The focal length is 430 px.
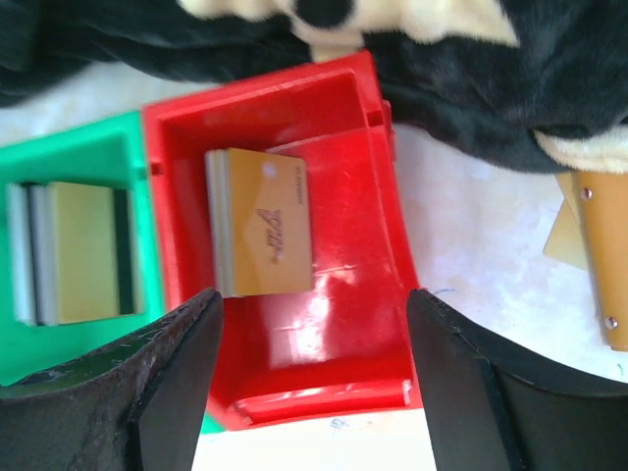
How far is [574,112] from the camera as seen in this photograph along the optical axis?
0.627 feet

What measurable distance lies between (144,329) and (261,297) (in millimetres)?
167

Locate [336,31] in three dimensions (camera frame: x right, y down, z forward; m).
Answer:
(0.011, -0.097, 0.201)

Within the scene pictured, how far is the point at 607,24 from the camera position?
6.19 inches

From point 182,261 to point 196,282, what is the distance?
14 mm

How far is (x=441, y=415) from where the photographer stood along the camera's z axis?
0.109 metres

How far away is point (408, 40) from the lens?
195 mm

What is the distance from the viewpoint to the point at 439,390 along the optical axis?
110 millimetres

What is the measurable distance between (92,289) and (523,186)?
0.273 meters

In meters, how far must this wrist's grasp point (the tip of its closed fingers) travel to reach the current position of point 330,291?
0.118

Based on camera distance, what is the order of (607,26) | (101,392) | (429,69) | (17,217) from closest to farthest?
(101,392) → (607,26) → (429,69) → (17,217)

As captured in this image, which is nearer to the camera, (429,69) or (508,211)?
(429,69)

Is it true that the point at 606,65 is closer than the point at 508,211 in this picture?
Yes

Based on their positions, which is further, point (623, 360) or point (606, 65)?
point (623, 360)

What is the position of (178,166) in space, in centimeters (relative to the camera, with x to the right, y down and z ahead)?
(-7.0, -3.6, 22.2)

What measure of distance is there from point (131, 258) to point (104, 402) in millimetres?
244

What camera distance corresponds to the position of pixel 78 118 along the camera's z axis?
0.322 meters

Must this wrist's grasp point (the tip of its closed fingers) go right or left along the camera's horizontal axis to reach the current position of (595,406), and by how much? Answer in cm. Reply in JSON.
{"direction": "right", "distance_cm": 3.2}

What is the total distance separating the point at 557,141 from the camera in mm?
216

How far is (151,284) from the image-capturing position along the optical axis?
212 millimetres

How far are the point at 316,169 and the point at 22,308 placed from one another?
191mm

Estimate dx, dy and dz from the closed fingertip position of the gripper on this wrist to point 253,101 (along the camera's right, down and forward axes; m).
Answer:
(-0.031, -0.088, 0.062)

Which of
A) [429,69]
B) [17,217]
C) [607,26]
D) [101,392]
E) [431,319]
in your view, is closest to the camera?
[101,392]

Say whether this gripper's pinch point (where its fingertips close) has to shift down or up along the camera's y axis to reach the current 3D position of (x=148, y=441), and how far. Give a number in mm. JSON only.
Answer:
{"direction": "down", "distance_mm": 20}

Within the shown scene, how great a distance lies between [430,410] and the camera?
4.70 inches

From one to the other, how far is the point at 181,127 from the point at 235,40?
0.189 feet

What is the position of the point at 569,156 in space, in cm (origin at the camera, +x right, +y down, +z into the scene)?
(13.7, -4.2, 22.1)
